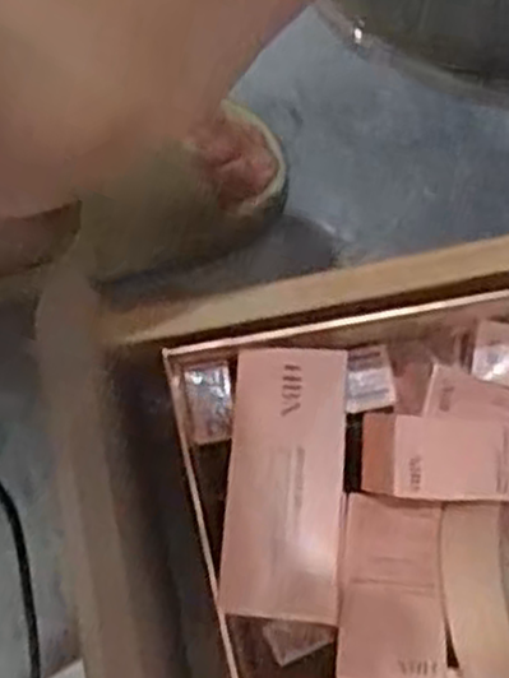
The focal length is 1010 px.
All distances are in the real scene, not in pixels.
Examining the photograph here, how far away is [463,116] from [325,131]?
87 millimetres

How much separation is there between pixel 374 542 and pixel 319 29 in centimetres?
34.1

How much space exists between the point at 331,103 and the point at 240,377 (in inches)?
11.15

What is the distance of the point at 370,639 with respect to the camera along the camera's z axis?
16.15 inches

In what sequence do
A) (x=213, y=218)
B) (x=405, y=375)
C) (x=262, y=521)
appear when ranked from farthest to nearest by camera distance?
(x=213, y=218)
(x=405, y=375)
(x=262, y=521)

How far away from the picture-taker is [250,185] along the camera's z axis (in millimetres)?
623

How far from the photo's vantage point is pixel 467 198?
0.654m

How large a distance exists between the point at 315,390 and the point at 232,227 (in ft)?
0.787

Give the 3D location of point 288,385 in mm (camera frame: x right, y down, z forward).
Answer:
(13, 18, 414)

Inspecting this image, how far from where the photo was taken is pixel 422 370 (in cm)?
49.8

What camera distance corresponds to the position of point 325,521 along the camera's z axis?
402mm

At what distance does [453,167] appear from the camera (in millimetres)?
644

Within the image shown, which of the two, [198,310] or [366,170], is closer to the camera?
[198,310]

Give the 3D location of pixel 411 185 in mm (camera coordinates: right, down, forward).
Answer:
(101, -101, 657)

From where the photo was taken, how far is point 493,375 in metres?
0.476

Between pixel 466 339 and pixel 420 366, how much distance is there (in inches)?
1.02

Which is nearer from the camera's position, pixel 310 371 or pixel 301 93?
pixel 310 371

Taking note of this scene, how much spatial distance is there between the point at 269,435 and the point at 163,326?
0.061 m

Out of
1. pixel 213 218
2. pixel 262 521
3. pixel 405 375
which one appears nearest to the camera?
pixel 262 521

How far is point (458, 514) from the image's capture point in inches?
17.31

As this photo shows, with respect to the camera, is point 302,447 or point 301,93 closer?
point 302,447

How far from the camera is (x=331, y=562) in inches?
15.55

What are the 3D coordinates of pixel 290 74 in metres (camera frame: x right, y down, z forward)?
(0.023, -0.170, 0.640)
